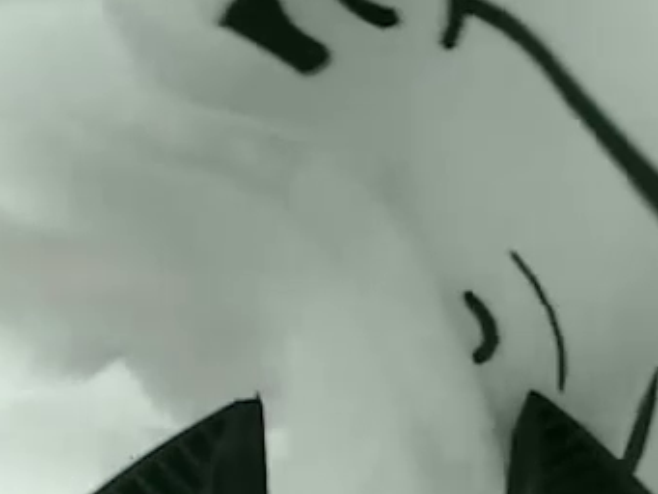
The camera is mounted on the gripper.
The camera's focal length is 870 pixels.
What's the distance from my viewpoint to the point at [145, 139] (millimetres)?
144
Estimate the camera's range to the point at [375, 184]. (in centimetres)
14.8
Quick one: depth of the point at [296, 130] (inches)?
5.8
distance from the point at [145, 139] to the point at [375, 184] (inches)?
1.5
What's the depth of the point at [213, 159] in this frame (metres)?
0.145
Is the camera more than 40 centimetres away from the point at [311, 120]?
No.
